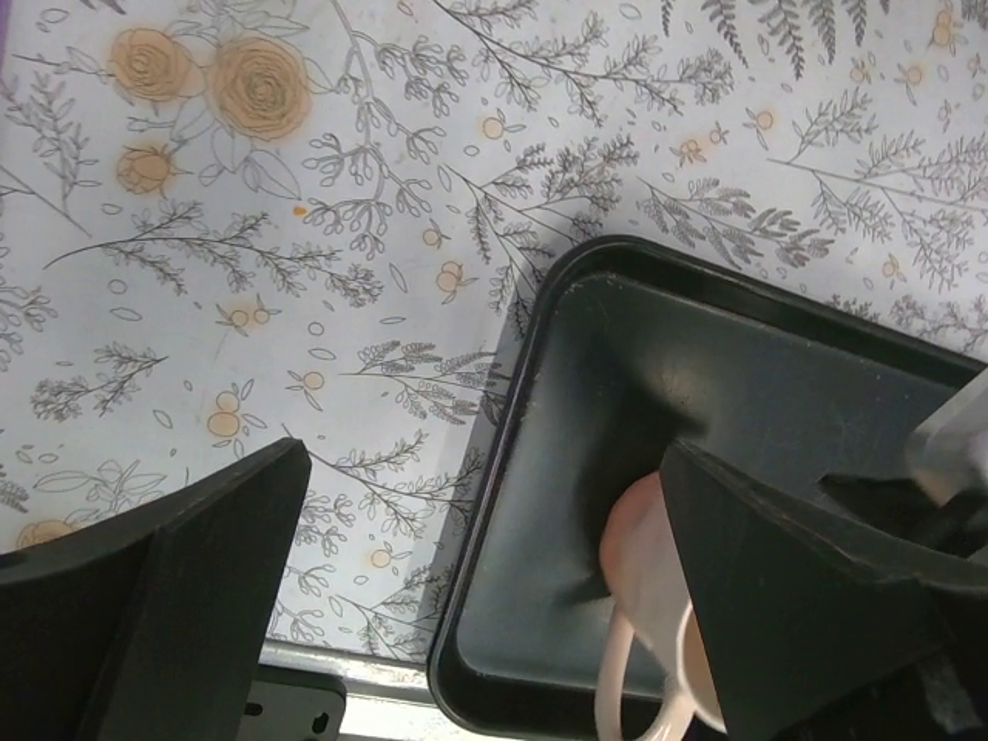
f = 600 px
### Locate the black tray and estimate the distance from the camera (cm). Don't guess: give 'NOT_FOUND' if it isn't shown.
(741,371), 31 cm

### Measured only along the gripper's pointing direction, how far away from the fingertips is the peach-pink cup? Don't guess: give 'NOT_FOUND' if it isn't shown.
2 cm

